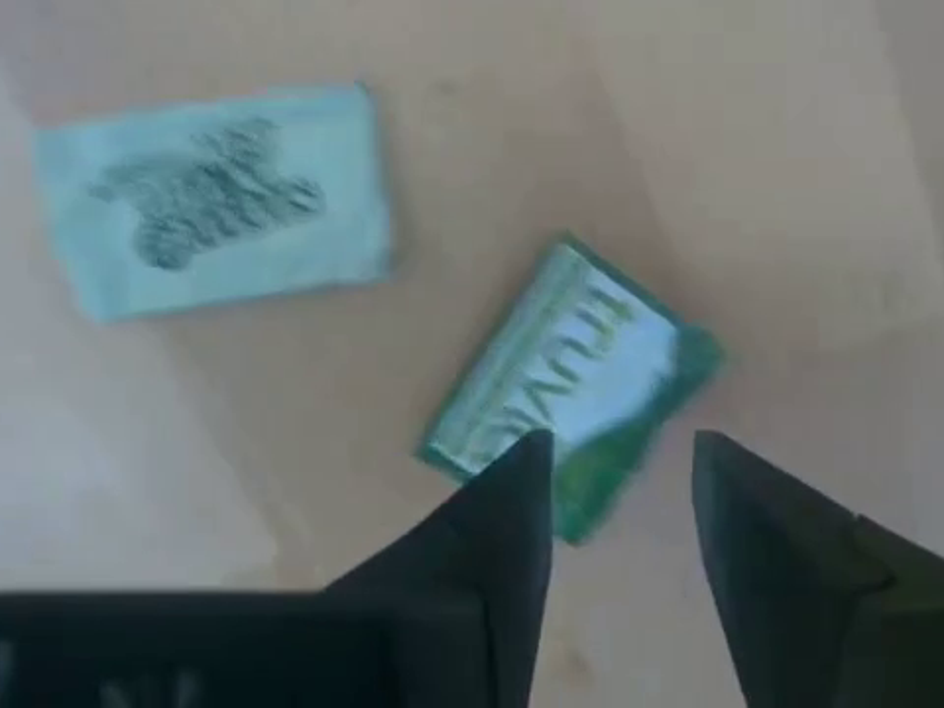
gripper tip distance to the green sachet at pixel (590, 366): 0.8 in
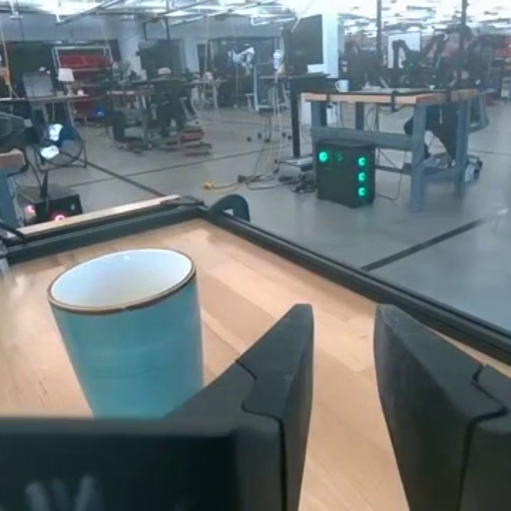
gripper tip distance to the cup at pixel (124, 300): 7.7 in
